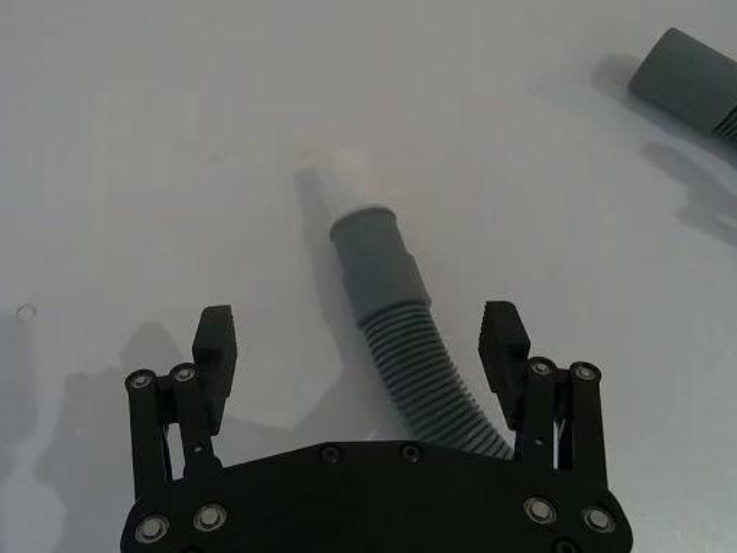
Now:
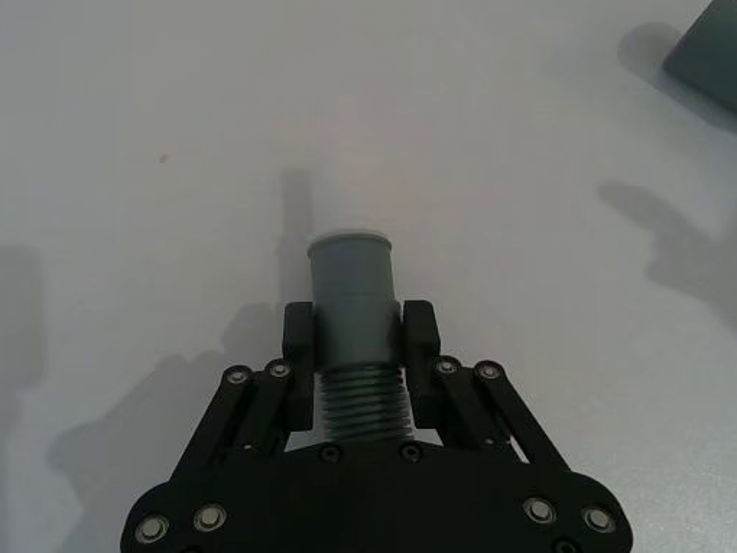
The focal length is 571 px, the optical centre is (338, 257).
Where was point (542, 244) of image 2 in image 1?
[526, 231]
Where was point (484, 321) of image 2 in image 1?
[478, 293]
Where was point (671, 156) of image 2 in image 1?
[637, 160]
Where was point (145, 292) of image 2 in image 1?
[192, 271]
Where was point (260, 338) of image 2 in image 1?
[288, 310]
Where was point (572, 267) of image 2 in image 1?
[553, 250]
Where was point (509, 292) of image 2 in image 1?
[499, 270]
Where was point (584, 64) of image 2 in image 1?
[561, 86]
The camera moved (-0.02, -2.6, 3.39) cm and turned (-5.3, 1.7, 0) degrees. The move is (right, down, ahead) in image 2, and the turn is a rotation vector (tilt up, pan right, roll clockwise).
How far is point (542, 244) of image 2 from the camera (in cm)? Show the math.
In image 1: (526, 231)
Lens distortion: small
With the camera's turn undone = (526, 231) rotated by (5.3, -1.7, 0) degrees = (509, 178)
Shift in y = 178 - 244 = -66 px
Pixels from centre = 178 - 257 = -79 px
Depth = (focal length · move down - pixels from centre · move ahead) / shift = (571 · (-2.6) - (-79) · 3.39) / (-66) = (-1484.6 - (-267.81)) / (-66) = -1216.79 / (-66) = 18.4 cm
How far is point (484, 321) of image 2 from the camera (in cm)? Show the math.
In image 1: (478, 293)
Lens distortion: small
With the camera's turn undone = (478, 293) rotated by (5.3, -1.7, 0) degrees = (460, 240)
Shift in y = 240 - 321 = -81 px
Pixels from centre = 240 - 257 = -17 px
Depth = (focal length · move down - pixels from centre · move ahead) / shift = (571 · (-2.6) - (-17) · 3.39) / (-81) = (-1484.6 - (-57.63)) / (-81) = -1426.97 / (-81) = 17.6 cm
